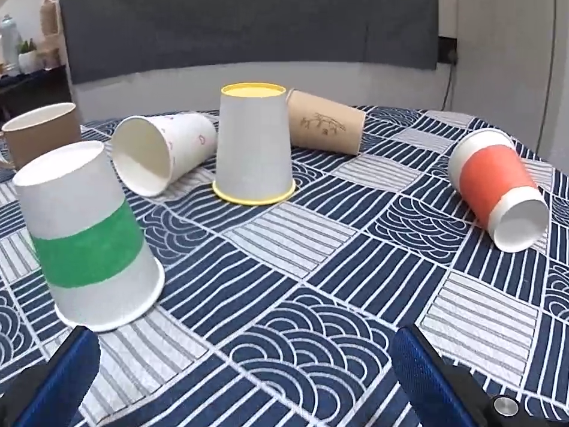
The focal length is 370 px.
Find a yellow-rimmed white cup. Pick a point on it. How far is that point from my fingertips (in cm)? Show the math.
Where the fingertips would meet: at (242, 328), depth ≈ 12.9 cm
Yellow-rimmed white cup: at (253, 161), depth ≈ 29.9 cm
Forward = object depth - fingertip depth = 29.9 - 12.9 = 17.0 cm
Right of the fingertips ≈ 1.1 cm
Down from the fingertips ≈ -9.0 cm
Straight-line distance = sqrt(forward^2 + right^2 + down^2) = sqrt(17.0^2 + 1.1^2 + (-9.0)^2) = 19.3 cm
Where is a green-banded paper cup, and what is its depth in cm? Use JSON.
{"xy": [103, 275], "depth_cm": 18.5}
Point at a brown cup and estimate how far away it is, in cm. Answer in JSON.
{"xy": [319, 123], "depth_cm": 37.4}
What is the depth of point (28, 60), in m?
0.964
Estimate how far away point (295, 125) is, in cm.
38.2
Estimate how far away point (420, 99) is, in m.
1.032
